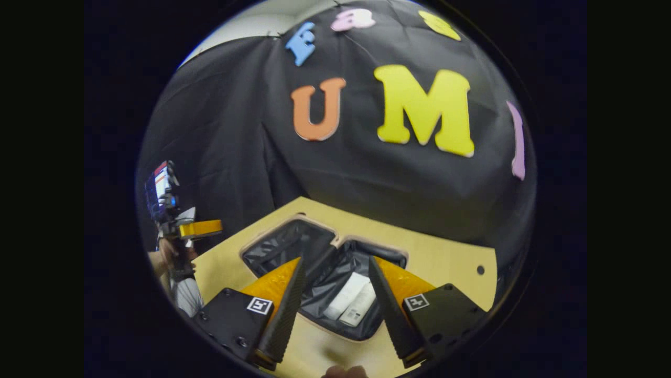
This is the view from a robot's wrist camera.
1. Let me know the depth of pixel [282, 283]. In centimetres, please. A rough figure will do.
10 centimeters
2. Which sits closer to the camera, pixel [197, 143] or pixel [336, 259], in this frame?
pixel [336, 259]
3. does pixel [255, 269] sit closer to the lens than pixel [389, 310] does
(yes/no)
no
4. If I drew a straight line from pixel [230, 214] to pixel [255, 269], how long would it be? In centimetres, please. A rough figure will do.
61 centimeters
